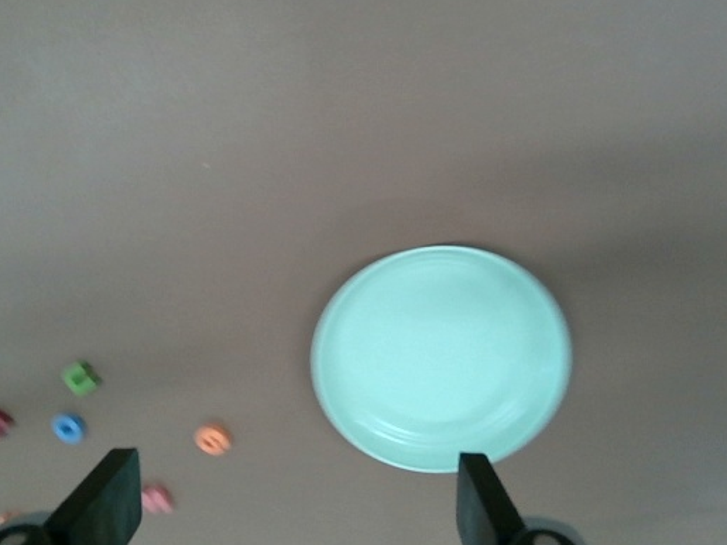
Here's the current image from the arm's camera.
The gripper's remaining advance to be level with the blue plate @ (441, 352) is 0.281m.
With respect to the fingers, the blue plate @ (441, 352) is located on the right.
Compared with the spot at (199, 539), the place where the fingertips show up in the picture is higher.
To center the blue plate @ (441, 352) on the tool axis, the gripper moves 0.097m right and 0.044m down.
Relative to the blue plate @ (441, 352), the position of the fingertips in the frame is lower.
